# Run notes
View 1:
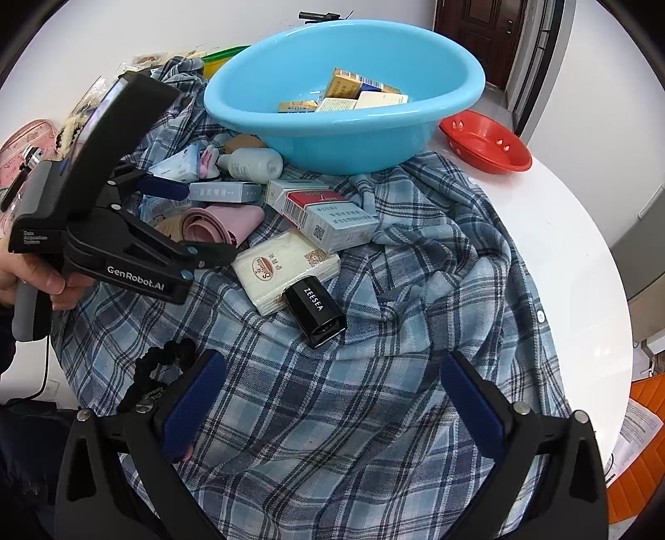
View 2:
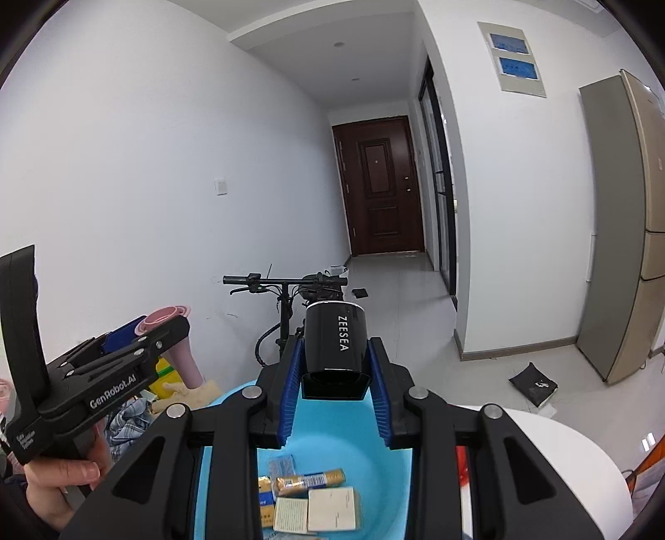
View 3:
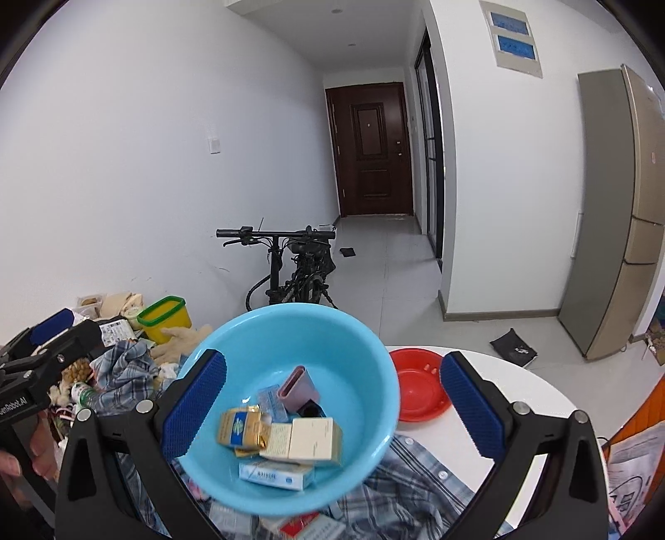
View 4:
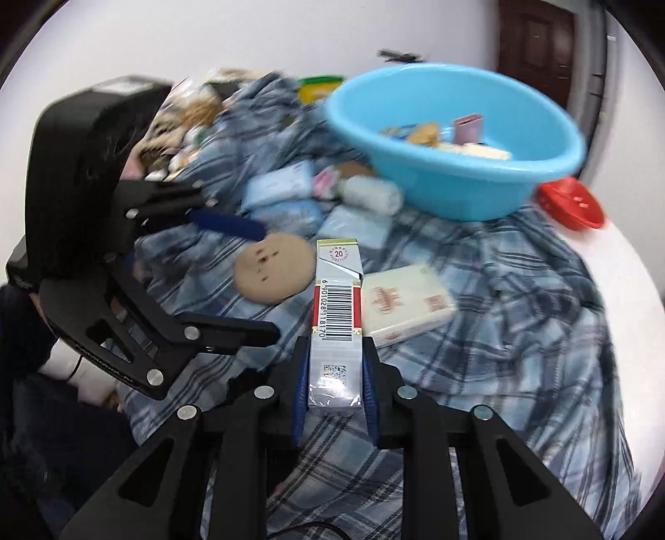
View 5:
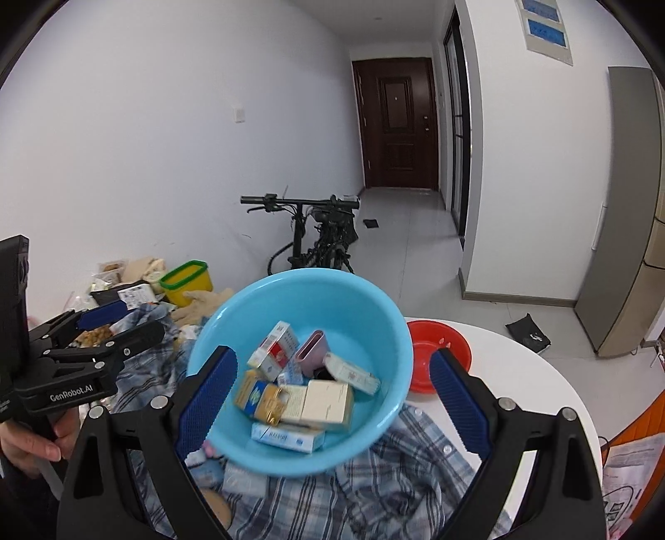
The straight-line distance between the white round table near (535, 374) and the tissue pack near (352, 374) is 35.9 cm.
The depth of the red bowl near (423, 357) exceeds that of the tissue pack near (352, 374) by 10.6 cm.
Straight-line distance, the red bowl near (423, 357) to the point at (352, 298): 18.1 cm.
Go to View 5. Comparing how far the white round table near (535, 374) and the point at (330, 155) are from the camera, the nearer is the white round table near (535, 374).
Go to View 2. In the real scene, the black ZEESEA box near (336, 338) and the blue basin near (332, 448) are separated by 30.8 cm, point to point.
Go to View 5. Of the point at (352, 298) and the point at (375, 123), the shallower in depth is the point at (352, 298).
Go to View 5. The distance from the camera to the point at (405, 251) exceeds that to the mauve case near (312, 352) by 187.2 cm.
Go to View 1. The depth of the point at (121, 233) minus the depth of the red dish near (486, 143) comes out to -21.4 cm.
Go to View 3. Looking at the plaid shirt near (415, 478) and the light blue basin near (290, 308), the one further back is the light blue basin.
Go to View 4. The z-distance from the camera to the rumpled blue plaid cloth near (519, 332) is 16.5 cm.
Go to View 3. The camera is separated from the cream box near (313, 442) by 27.2 cm.
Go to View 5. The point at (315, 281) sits 40.9 cm from the camera.
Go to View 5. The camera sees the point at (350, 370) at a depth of 32.1 cm.
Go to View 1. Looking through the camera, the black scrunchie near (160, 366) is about 17.6 cm away.
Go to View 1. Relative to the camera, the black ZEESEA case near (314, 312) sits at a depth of 16.6 cm.
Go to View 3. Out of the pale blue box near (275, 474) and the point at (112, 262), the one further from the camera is the point at (112, 262).
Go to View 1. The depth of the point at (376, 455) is 13.2 cm.
